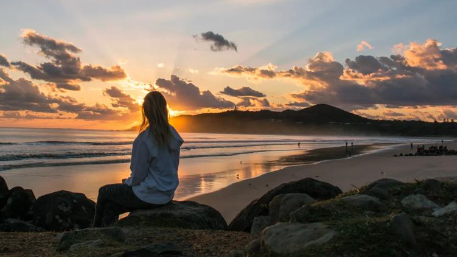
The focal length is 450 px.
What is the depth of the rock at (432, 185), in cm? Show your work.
Edges: (420, 185), (443, 185)
True span ≈ 25.9 cm
Span in the image = 443 − 420 = 23 px
Distance from the camera = focal length × true span / span in the image = 450 × 25.9 / 23 = 506.7 cm
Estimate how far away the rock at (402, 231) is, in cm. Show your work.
Edges: (404, 213), (404, 242)
True span ≈ 25.7 cm
Span in the image = 242 − 213 = 29 px
Distance from the camera = focal length × true span / span in the image = 450 × 25.7 / 29 = 398.8 cm
